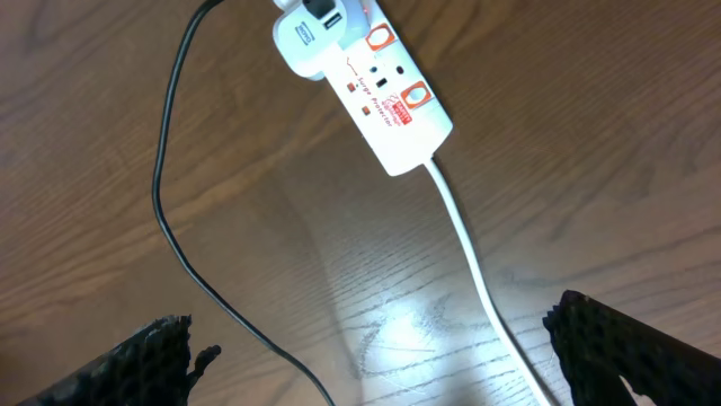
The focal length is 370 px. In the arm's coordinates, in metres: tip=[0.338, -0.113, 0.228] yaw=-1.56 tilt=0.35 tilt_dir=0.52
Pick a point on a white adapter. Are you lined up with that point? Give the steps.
White adapter: pixel (339, 44)
Spot straight below the gripper: (405, 208)
Gap right in the picture ≈ -0.047 m
Gap up in the picture ≈ 0.127 m
Picture right, in the arm's axes = (cos(yaw), sin(yaw)) = (cos(-1.56), sin(-1.56)) = (0.011, -1.000)
Picture up, in the arm's axes = (-sin(yaw), cos(yaw)) = (1.000, 0.011)
Move = gap right × picture right + gap up × picture up = -0.047 × (0.011, -1.000) + 0.127 × (1.000, 0.011) = (0.126, 0.048) m
New position = tip + move = (0.338, -0.113) + (0.126, 0.048) = (0.464, -0.065) m
Length of the move = √(0.126² + 0.048²) = 0.135 m
Lined up (within 0.02 m)? 0.135 ≥ 0.02, so no
